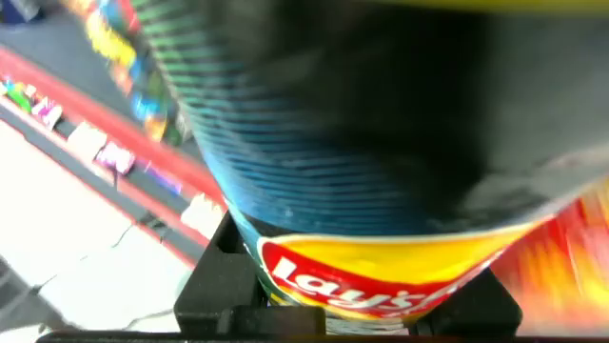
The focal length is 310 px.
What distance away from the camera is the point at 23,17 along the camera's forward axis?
1.551ft

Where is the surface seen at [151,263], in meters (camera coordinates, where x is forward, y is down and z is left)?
(1.149, 0.341, 0.564)

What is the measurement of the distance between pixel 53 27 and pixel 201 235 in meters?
0.48

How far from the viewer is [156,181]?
2.635 ft

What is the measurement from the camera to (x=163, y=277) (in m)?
1.12

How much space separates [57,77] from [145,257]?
90.5 centimetres

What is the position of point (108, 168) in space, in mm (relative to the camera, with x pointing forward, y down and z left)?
(828, -9, 523)

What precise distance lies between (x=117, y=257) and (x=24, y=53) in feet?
3.02

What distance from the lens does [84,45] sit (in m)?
0.45

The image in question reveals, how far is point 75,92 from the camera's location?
1.334ft

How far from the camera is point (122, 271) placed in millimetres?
1141

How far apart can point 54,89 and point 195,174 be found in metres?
0.25

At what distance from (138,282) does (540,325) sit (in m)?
1.20

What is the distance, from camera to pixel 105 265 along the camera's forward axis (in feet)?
3.79

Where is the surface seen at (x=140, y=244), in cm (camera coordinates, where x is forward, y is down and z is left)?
(117.9, 27.8, 62.3)

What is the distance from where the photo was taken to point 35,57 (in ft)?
1.44

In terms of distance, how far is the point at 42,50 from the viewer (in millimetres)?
447
